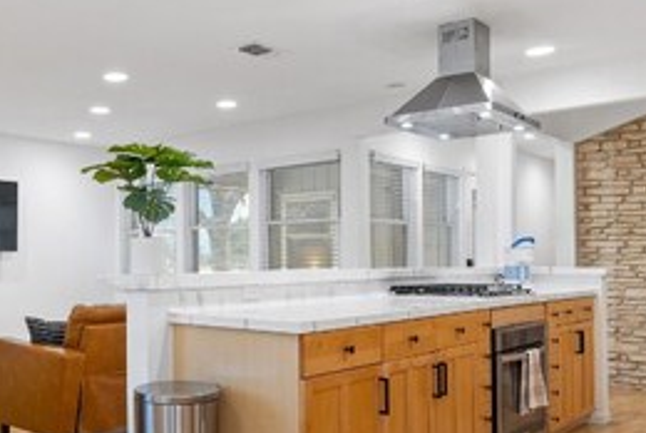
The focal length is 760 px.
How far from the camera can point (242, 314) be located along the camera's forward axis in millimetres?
3087

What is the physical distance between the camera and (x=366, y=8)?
15.3 feet

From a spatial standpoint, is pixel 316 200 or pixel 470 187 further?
pixel 470 187

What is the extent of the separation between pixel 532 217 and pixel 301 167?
3.38m

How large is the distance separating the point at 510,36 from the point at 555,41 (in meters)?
0.36

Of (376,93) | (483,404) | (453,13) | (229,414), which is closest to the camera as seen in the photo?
(229,414)

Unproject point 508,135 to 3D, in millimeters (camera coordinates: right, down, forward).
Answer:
(1426, -638, 6734)

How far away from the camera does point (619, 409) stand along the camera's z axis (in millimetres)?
6396

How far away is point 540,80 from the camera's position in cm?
648

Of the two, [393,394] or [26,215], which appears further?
[26,215]

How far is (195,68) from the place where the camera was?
5805mm

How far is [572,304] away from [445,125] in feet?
4.83

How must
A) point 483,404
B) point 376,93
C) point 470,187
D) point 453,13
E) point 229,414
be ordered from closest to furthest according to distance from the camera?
point 229,414
point 483,404
point 453,13
point 376,93
point 470,187

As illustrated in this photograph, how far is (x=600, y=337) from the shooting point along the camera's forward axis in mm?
5949

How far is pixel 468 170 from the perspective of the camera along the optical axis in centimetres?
961

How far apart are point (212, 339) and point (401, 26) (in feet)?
9.14

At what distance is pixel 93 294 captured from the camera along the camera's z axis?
8.94m

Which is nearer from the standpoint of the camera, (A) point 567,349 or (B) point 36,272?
(A) point 567,349

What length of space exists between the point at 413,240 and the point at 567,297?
10.6ft

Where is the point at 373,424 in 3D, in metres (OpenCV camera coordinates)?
(0.19, 0.84, 3.15)

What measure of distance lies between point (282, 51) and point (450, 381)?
273 cm

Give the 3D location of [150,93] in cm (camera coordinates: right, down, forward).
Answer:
(-151, -107, 654)

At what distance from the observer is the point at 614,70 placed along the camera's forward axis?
6224 mm
